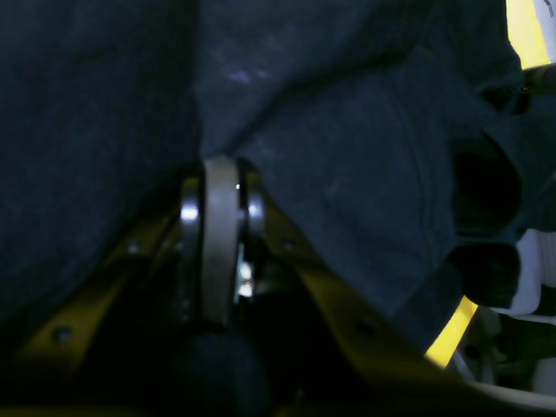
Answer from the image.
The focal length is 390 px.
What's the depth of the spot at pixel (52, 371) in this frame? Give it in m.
Around 0.052 m.

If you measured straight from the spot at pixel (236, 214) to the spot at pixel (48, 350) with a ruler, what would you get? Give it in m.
Around 0.054 m.

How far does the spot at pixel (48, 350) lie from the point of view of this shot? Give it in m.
Around 0.056 m.

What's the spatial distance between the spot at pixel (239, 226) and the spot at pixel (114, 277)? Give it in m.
Around 0.036 m.

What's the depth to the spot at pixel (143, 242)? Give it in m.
Around 0.085 m.

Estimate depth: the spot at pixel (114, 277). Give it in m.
Around 0.072 m.

